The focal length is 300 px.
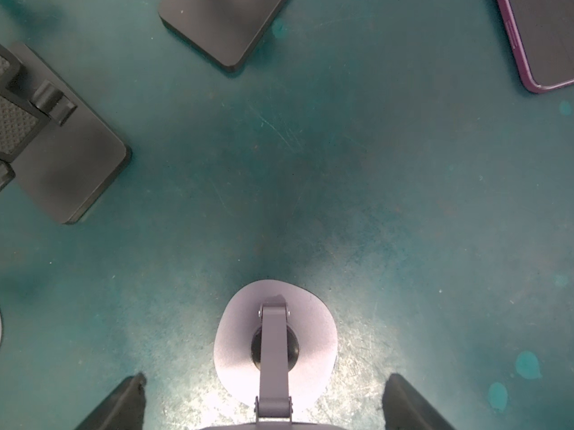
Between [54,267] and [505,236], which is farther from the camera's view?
[505,236]

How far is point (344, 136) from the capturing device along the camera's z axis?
0.220 meters

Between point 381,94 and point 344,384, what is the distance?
7.55 inches

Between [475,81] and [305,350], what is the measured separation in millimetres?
214

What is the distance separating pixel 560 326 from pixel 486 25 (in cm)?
20.5

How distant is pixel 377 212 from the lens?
21.8 centimetres

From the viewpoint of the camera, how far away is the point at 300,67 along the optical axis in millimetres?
222

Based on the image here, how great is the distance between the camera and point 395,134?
222mm

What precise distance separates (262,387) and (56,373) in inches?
6.14

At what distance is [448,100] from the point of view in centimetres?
22.6

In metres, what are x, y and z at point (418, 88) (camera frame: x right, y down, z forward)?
(0.092, -0.085, 0.225)

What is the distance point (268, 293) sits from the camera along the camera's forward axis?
20.9 centimetres

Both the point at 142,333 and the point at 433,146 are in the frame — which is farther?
the point at 433,146

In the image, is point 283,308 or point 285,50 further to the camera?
point 285,50

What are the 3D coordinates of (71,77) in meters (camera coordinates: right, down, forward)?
(-0.158, -0.095, 0.211)

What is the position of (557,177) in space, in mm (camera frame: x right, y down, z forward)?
(188, -24, 227)

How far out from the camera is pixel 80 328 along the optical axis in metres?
0.200

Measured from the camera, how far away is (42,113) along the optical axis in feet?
0.557

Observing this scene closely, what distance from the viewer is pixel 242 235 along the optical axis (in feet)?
0.694

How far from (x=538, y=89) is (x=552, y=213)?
0.269 feet

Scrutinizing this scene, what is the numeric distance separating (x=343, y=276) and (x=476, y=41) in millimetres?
184
